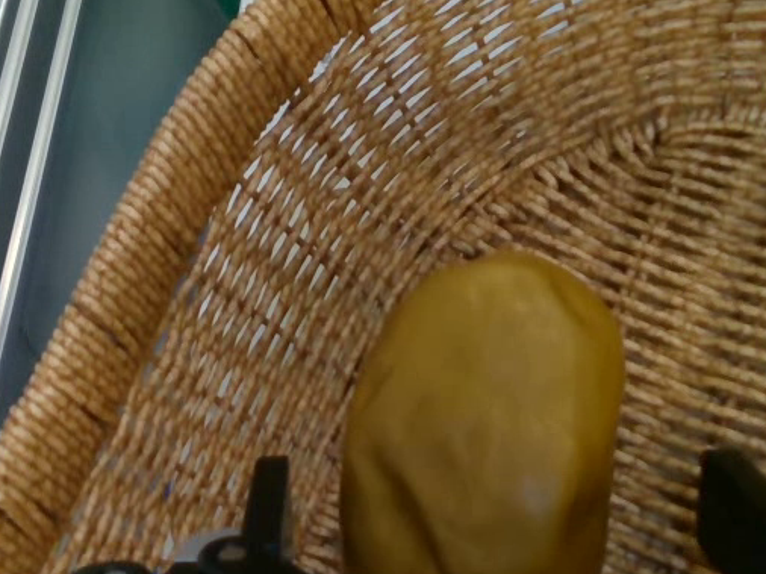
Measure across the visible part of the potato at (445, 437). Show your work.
Actual size ≈ 5.2 cm
Endpoints: (346, 426), (614, 456)
Size in pixels = sqrt((614 - 346)^2 + (456 - 426)^2) = 270 px
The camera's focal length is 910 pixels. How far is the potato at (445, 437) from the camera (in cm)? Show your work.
Depth = focal length * actual size / size in pixels = 910 * 5.2 / 270 = 17.5 cm
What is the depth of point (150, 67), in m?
0.568
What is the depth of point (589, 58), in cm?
23.8
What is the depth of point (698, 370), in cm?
21.6
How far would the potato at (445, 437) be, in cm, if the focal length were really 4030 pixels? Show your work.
Depth = focal length * actual size / size in pixels = 4030 * 5.2 / 270 = 77.6 cm
